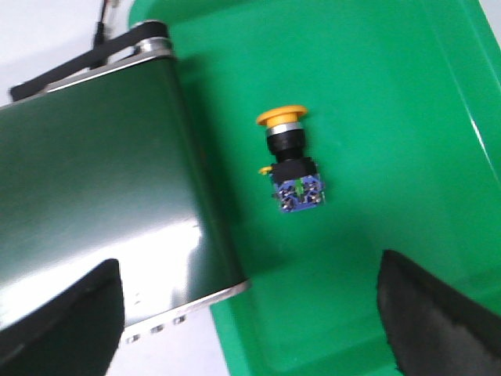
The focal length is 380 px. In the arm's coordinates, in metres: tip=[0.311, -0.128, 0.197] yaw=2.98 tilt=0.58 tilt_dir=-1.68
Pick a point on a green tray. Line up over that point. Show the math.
Green tray: at (395, 77)
Going straight down, the gripper lands at: (263, 272)
Error right in the picture ≈ 0.112 m
Error up in the picture ≈ 0.149 m
Picture right, in the arm's axes = (cos(yaw), sin(yaw)) = (cos(2.98), sin(2.98)) = (-0.987, 0.161)
Picture up, in the arm's axes = (-sin(yaw), cos(yaw)) = (-0.161, -0.987)
Move = error right · picture right + error up · picture up = 0.112 · (-0.987, 0.161) + 0.149 · (-0.161, -0.987) = (-0.135, -0.129) m
Goal = tip + move = (0.311, -0.128) + (-0.135, -0.129) = (0.176, -0.257) m
Length of the move = √((-0.135)² + (-0.129)²) = 0.187 m
Lined up already (within 0.02 m)? 0.187 ≥ 0.02, so no
